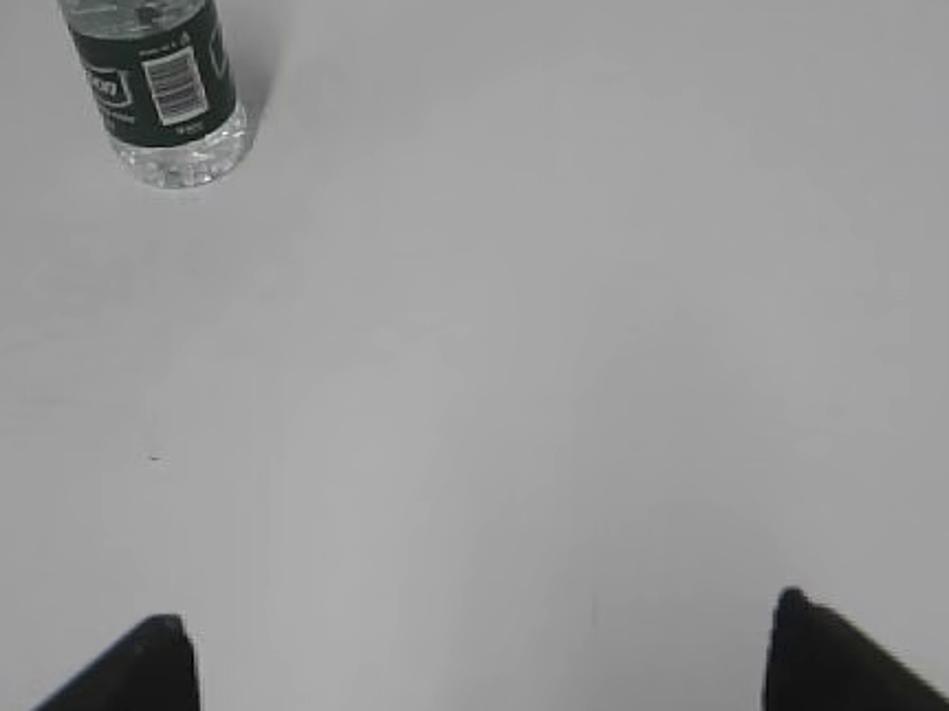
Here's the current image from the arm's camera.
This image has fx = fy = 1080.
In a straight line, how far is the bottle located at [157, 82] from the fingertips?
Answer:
approximately 379 millimetres
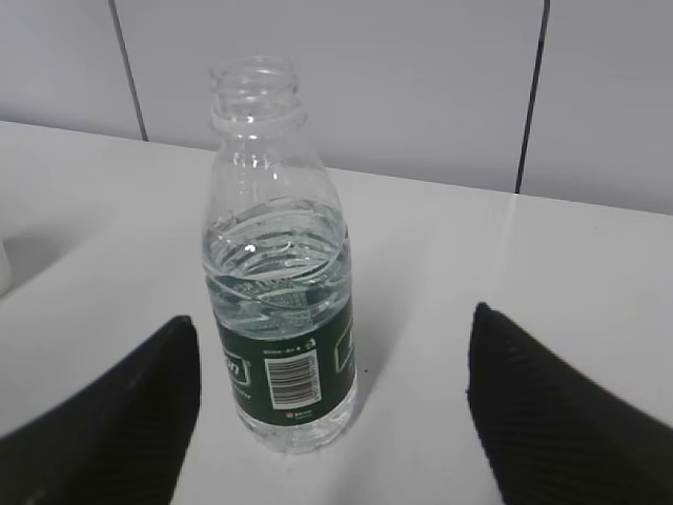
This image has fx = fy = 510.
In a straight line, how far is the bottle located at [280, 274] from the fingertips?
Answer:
approximately 78 millimetres
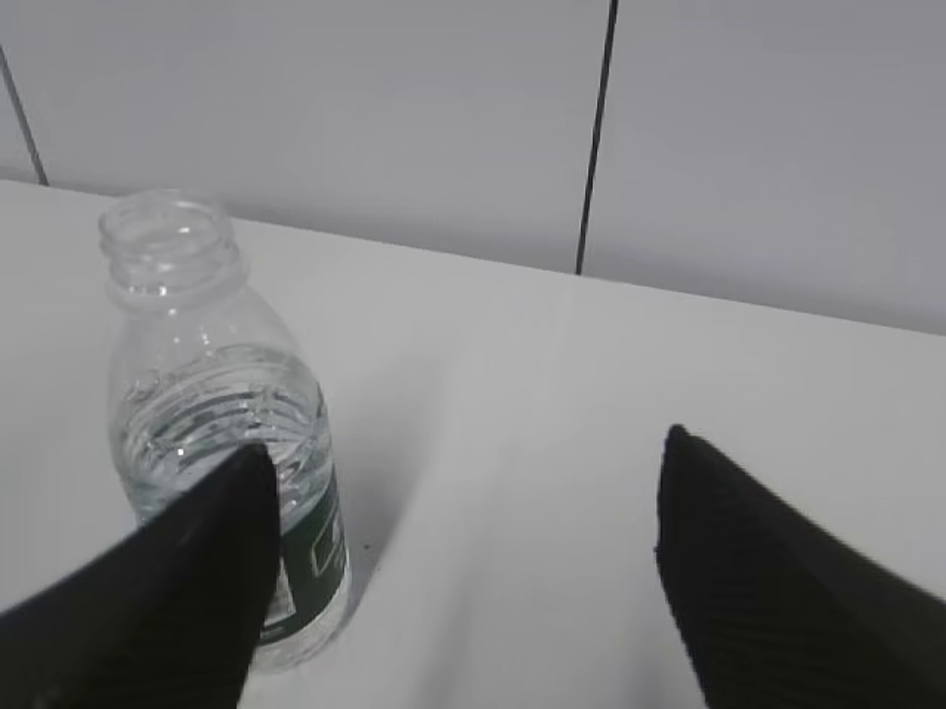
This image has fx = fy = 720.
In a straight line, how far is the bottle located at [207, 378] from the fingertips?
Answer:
approximately 108 millimetres
